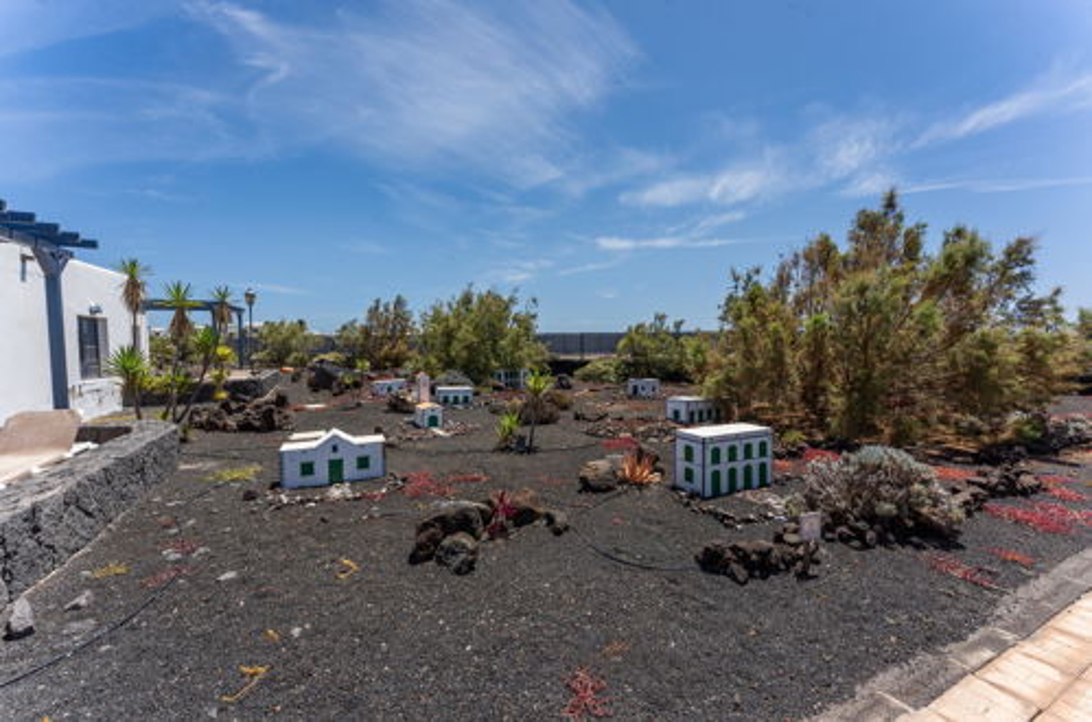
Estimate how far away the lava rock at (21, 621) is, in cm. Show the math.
Edge pixels: (19, 598), (19, 639)
True span ~ 32.5 cm
Span in the image = 639 - 598 = 41 px
Focal length ~ 490 px
Distance = focal length * true span / span in the image = 490 * 32.5 / 41 = 388.4 cm
